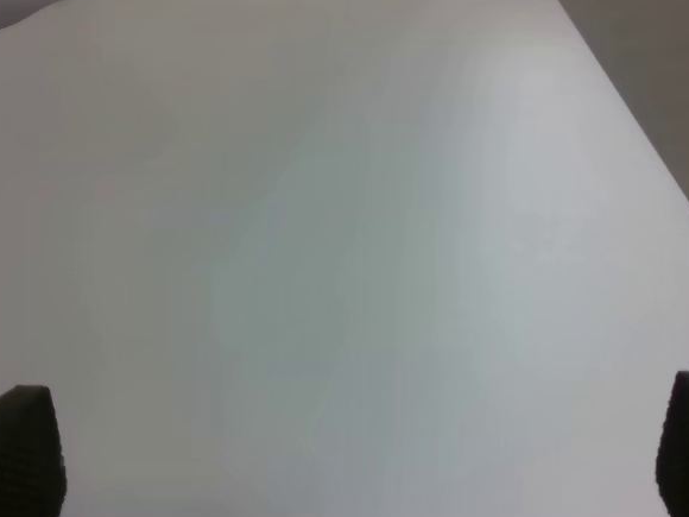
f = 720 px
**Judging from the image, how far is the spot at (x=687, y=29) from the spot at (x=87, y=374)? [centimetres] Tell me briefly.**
About 80 centimeters, straight-line.

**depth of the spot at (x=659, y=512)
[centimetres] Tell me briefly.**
I'd say 35 centimeters.

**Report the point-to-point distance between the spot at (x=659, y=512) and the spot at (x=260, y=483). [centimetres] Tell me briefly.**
Roughly 19 centimeters.

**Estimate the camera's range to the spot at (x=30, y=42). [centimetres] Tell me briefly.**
Around 61 centimeters.

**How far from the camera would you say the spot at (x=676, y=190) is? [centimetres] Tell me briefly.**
Estimated at 49 centimeters.

